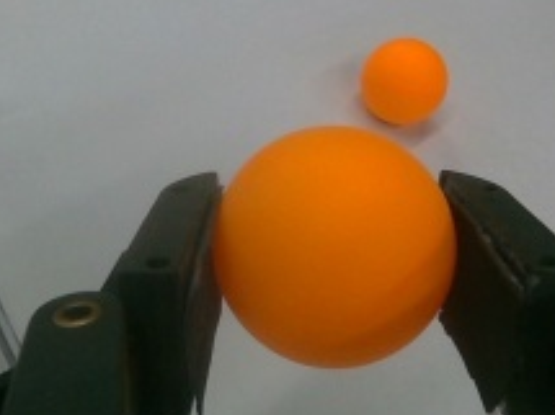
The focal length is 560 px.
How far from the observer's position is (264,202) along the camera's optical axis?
73mm

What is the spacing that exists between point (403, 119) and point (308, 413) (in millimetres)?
136

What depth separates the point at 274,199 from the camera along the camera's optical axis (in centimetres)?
7.2

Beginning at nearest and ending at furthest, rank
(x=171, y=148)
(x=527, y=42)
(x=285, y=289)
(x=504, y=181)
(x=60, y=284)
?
(x=285, y=289) → (x=60, y=284) → (x=171, y=148) → (x=504, y=181) → (x=527, y=42)

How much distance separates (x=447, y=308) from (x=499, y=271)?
0.018 metres

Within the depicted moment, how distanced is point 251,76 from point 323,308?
21.5 cm

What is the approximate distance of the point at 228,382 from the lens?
0.624ft

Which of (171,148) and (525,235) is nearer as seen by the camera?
(525,235)

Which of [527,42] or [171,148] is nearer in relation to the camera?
[171,148]

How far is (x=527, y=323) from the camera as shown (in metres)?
0.068

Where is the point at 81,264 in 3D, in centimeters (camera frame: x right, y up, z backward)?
(-7.1, -2.0, -20.3)

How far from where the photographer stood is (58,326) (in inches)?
2.58

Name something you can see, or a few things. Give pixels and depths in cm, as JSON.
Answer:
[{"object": "orange ball", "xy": [334, 248], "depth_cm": 6.9}]

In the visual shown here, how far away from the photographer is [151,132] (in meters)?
0.241

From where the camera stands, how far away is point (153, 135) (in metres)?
0.241

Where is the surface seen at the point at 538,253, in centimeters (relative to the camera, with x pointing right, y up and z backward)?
(3.2, -0.6, -7.0)

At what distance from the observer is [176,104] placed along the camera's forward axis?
253 millimetres

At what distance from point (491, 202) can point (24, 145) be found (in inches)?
7.78
